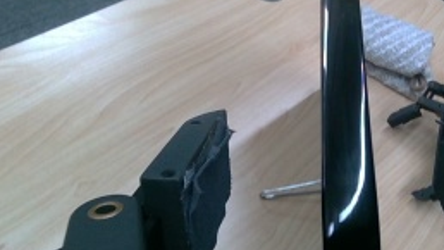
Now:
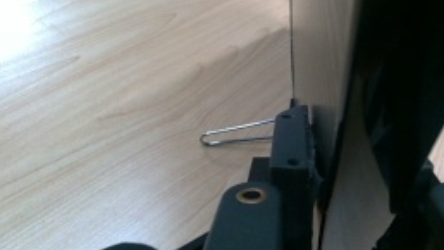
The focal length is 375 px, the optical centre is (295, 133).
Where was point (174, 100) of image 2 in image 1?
[240, 161]
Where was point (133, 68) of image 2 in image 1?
hidden
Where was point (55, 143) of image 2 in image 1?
hidden
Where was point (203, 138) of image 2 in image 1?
[262, 194]
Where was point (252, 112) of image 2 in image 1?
[297, 168]
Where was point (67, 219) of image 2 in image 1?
out of view
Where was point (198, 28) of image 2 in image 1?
[257, 94]
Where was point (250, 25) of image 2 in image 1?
[298, 87]
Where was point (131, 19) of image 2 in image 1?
[207, 91]
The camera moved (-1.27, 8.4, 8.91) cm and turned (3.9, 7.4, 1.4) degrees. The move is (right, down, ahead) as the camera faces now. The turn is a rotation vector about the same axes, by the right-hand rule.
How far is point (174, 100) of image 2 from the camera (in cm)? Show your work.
In image 1: (240, 161)
Lens distortion: small
Without the rotation = (240, 161) rotated by (-3.9, -7.4, -1.4) degrees = (190, 190)
Shift in y = 190 - 100 = 90 px
Pixels from centre = 190 - 133 = 57 px
Depth = (focal length · move down - pixels from centre · move ahead) / shift = (375 · 8.4 - 57 · 8.91) / 90 = (3150 - 507.87) / 90 = 2642.13 / 90 = 29.4 cm
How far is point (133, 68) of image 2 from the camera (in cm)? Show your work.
In image 1: hidden, so can't triangulate
Estimated depth ≈ 29.9 cm
